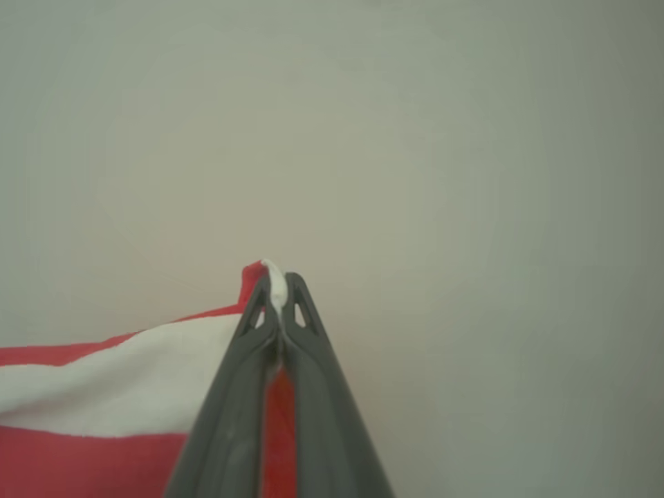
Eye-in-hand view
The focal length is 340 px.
- measured depth of the surface at (381, 177): 31.9cm
- Euclidean distance the surface at (422, 329) to the surface at (381, 177): 14.4cm
- the surface at (125, 106)–the surface at (379, 415) distance: 38.6cm
- depth to the surface at (218, 153): 32.2cm
- distance from the surface at (209, 179) to the surface at (347, 92): 15.1cm
